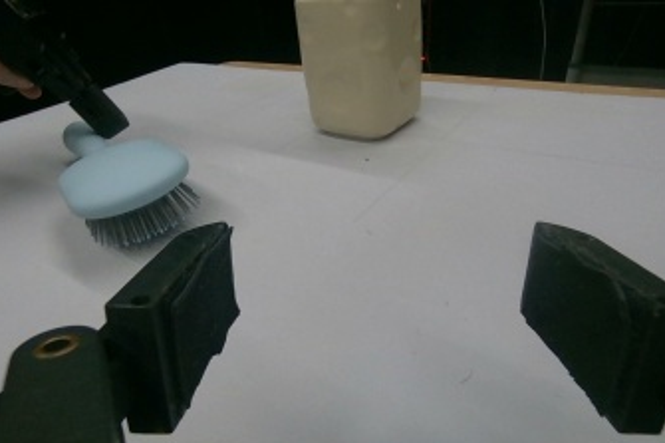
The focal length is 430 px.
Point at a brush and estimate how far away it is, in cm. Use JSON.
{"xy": [124, 191], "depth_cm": 23.7}
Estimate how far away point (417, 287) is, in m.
0.209
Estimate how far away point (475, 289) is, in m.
0.204
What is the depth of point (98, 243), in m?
0.270
